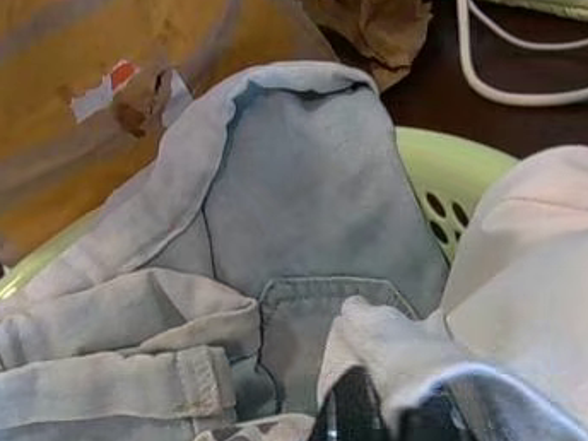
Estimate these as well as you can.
> i need the depth for the spot at column 311, row 241
I need it in millimetres.
273 mm.
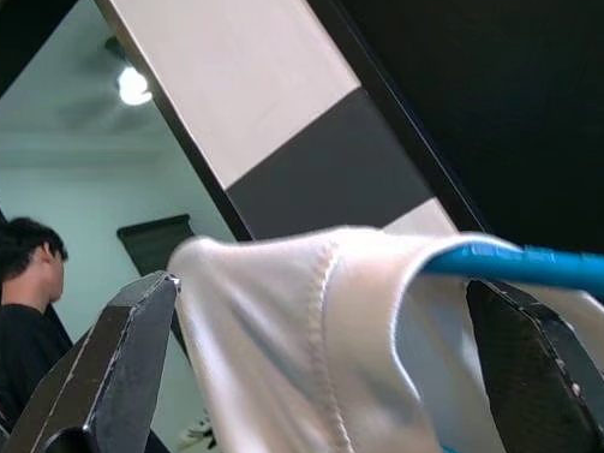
> i need the depth for the spot at column 291, row 379
I need it in millimetres.
107 mm.
